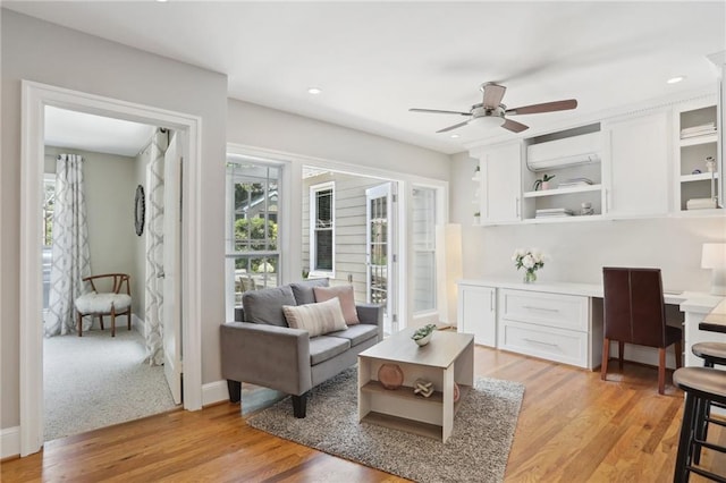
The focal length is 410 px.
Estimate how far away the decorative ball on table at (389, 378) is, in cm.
272.5
